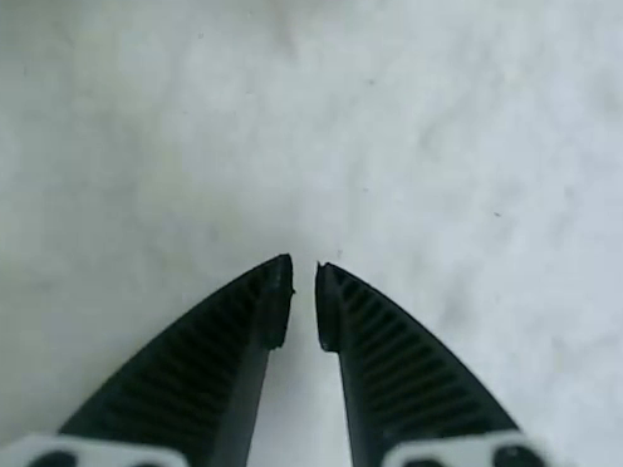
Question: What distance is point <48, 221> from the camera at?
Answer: Approx. 0.145 metres

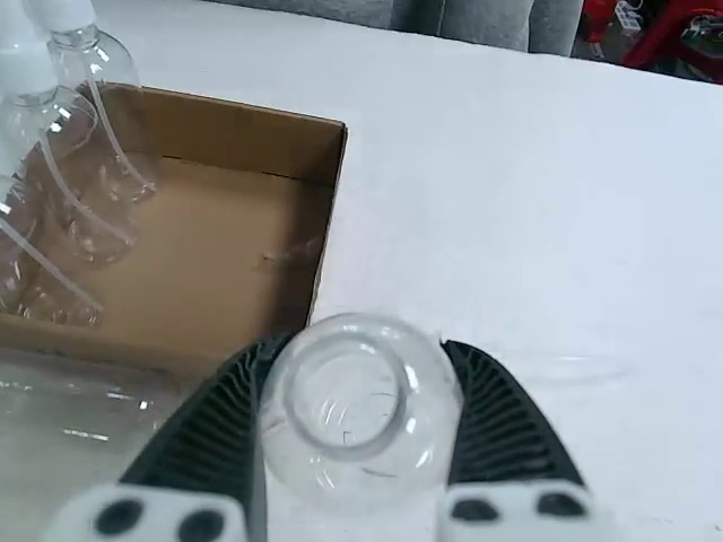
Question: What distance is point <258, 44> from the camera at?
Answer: Approx. 0.397 metres

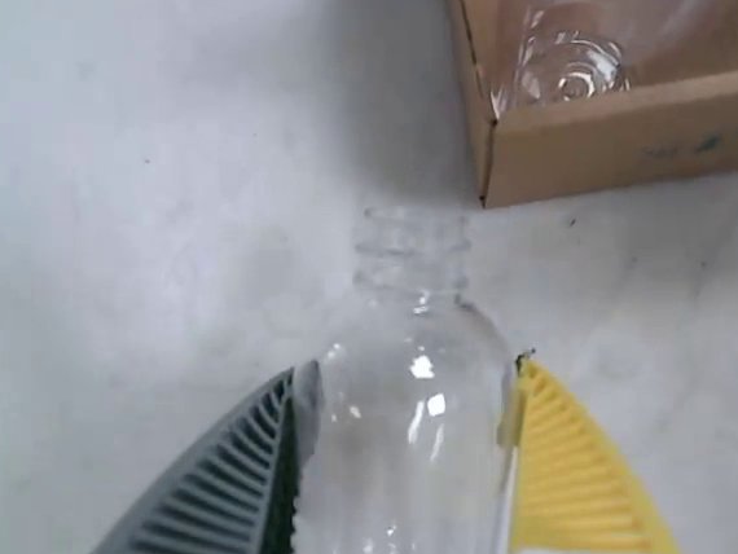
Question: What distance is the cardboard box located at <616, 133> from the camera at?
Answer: Approx. 0.130 metres

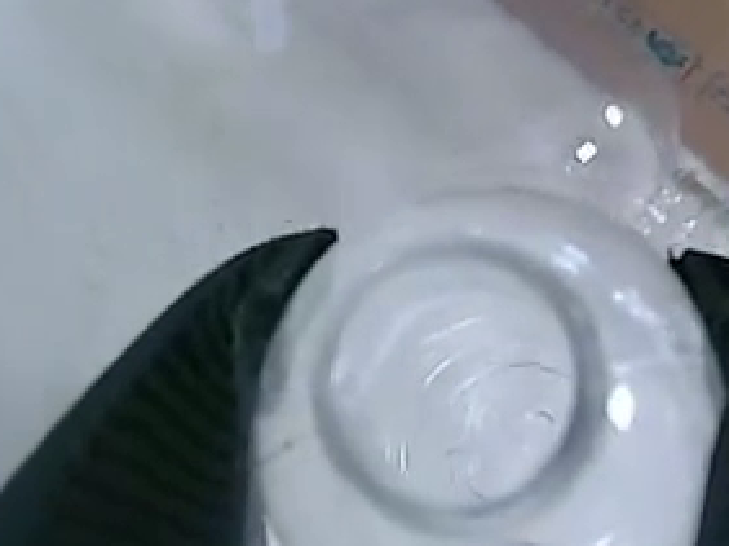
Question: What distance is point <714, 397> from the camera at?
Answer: Approx. 0.109 metres

